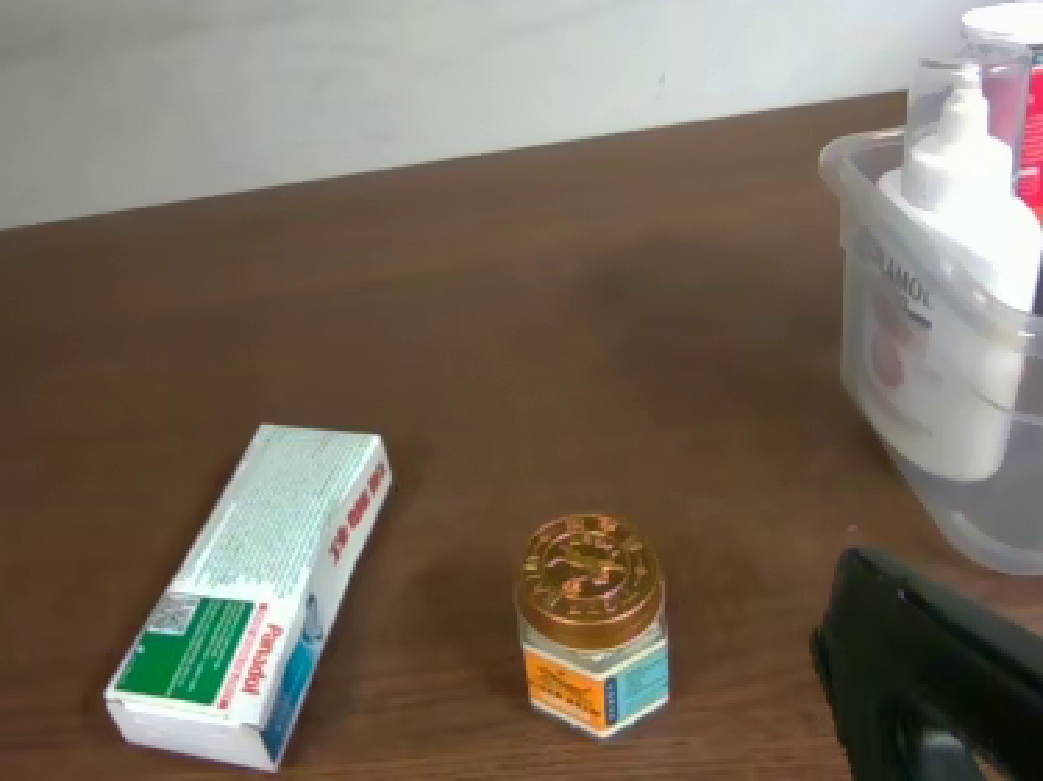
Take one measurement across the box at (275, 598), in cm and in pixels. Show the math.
Physical span ≈ 5.4 cm
Opposite edges: (183, 561), (336, 622)
Apparent span = sqrt((336 - 183)^2 + (622 - 561)^2) = 165 px
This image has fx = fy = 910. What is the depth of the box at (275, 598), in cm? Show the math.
Distance = focal length * physical span / apparent span = 910 * 5.4 / 165 = 29.8 cm
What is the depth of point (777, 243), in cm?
46.1
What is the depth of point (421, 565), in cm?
31.9
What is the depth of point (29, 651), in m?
0.315
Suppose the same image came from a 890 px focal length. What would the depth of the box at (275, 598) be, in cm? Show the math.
Distance = focal length * physical span / apparent span = 890 * 5.4 / 165 = 29.1 cm
